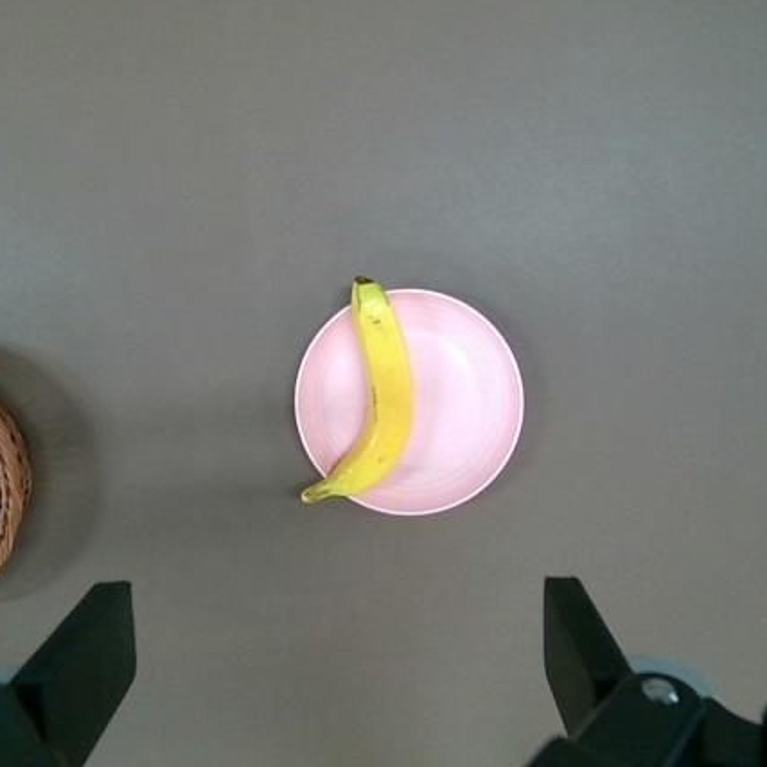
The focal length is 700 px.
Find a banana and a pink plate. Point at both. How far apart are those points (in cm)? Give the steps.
Banana: pixel (378, 448), depth ≈ 59.6 cm
Pink plate: pixel (466, 376), depth ≈ 61.4 cm
Gap across the image ≈ 9.8 cm
Depth gap = 61.4 - 59.6 = 1.8 cm
Distance = √(gap across the image² + depth gap²) = √(9.8² + 1.8²) = 10.0 cm
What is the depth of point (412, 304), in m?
0.60
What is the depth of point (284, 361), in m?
0.63
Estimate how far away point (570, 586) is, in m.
0.14
